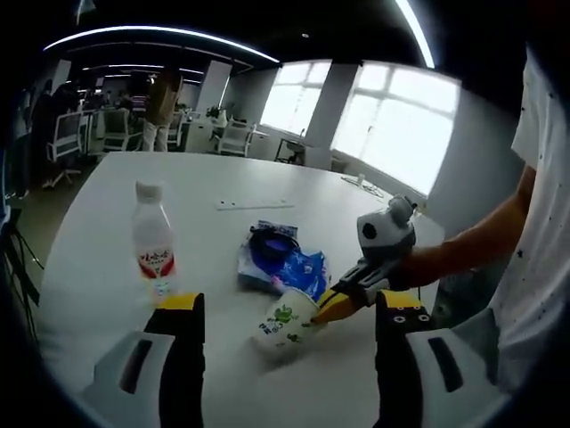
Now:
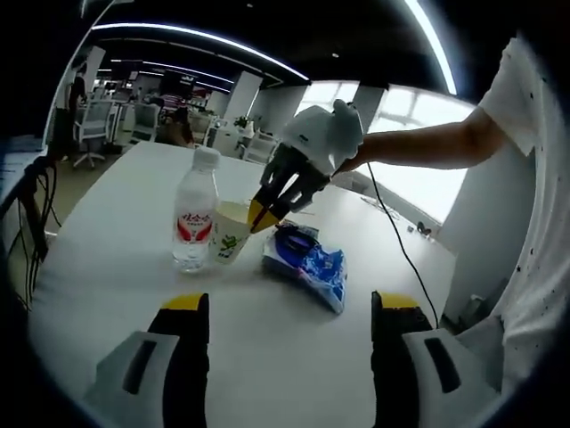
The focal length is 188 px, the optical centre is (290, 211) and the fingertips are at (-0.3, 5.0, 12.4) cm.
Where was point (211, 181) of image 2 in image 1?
[161, 213]
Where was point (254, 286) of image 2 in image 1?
[232, 306]
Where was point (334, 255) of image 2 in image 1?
[314, 257]
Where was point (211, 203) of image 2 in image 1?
[166, 239]
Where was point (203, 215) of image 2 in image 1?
[161, 252]
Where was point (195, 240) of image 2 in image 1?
[161, 276]
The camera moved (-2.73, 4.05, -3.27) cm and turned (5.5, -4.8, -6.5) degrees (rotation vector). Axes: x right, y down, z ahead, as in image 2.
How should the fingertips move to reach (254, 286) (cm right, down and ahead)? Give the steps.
Same point in image 1: (232, 306)
Lens distortion: too large to triangulate
Estimated depth ≈ 27.2 cm
Right of the camera ≈ -5.6 cm
Down from the camera ≈ 11.6 cm
From the fingertips = (right, down, depth) - fingertips = (-5.6, 11.6, 27.2) - (-0.3, 5.0, 12.4) = (-5.3, 6.6, 14.8) cm
Between the fingers? no
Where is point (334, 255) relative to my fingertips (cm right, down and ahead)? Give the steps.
Same point in image 1: (314, 257)
Lens distortion: small
Corrected for the turn = (314, 257) rotated by (-5.5, 4.8, 6.5) degrees = (324, 281)
Disparity in y = 281 - 255 = 26 px
Pixels from centre = 281 - 211 = 70 px
Depth = (focal length · move down - pixels from centre · move ahead) / disparity = (188 · 4.05 - 70 · (-3.27)) / 26 = (761.4 - (-228.9)) / 26 = 990.3 / 26 = 38.1 cm
Right of the camera ≈ 9.3 cm
Down from the camera ≈ 9.2 cm
From the fingertips = (right, down, depth) - fingertips = (9.3, 9.2, 38.1) - (-0.3, 5.0, 12.4) = (9.6, 4.2, 25.7) cm
Between the fingers? no
